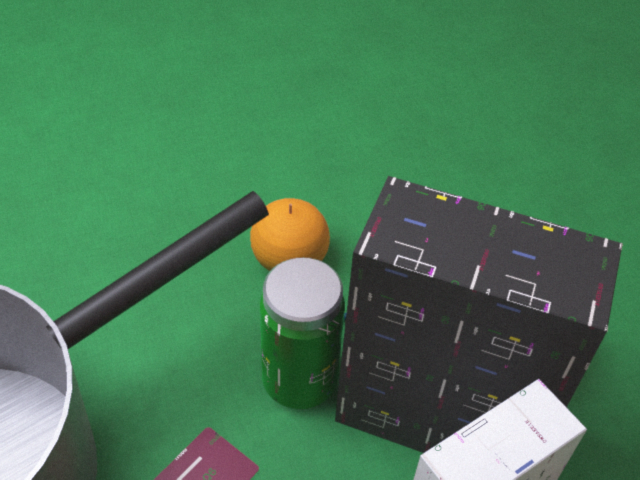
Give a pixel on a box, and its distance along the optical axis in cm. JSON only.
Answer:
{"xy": [464, 312], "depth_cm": 48.8}

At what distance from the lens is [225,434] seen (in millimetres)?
631

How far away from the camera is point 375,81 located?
918 mm

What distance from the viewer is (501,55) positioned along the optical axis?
959mm

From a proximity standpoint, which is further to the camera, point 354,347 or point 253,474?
point 253,474

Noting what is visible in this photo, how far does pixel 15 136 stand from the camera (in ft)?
2.749

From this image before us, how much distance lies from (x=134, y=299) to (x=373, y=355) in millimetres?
169

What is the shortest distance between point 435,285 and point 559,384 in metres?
0.104

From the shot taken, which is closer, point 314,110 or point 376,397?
point 376,397

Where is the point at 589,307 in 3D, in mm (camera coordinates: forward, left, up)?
(464, -152, -38)

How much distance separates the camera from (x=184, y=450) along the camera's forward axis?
62.0 cm

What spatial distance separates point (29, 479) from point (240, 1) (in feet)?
2.252

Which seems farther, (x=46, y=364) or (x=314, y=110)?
(x=314, y=110)

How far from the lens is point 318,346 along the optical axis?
1.898ft

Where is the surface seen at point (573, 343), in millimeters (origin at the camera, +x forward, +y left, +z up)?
(473, -146, -59)

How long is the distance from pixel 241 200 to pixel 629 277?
1.233ft

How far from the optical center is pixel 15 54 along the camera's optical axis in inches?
36.42

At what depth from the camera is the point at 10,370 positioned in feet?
2.151
